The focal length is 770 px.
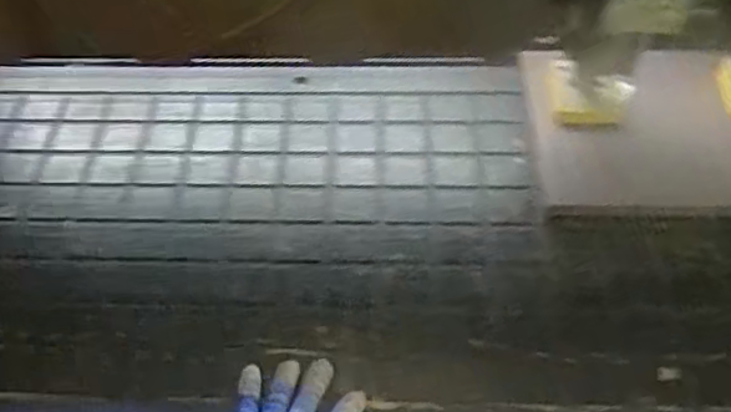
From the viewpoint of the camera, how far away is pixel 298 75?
1.091 m

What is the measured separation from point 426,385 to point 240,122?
45.9 centimetres

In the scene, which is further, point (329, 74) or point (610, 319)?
point (329, 74)

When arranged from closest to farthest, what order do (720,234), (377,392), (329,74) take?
1. (377,392)
2. (720,234)
3. (329,74)

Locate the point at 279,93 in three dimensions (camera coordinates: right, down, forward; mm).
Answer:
(-119, -155, 1059)

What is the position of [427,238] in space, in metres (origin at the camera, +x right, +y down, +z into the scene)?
(0.068, 0.035, 0.861)

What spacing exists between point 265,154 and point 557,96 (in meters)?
0.371

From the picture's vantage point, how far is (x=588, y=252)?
2.747 feet

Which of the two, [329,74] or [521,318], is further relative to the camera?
[329,74]

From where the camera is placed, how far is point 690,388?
0.729 metres

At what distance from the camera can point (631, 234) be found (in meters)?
0.850

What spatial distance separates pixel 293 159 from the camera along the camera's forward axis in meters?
0.953

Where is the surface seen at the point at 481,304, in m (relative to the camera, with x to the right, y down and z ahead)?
(0.117, 0.100, 0.798)

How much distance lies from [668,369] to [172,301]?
1.628ft

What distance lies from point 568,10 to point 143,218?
54.1 cm

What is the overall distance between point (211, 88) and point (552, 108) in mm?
467

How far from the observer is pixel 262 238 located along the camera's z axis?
2.868 ft

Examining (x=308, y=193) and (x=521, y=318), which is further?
(x=308, y=193)

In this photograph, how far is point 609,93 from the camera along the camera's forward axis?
37.77 inches

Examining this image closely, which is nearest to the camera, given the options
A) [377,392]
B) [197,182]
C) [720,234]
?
[377,392]

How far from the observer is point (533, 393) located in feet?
2.371

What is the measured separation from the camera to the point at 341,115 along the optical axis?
101.0cm

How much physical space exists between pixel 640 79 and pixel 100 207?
692mm
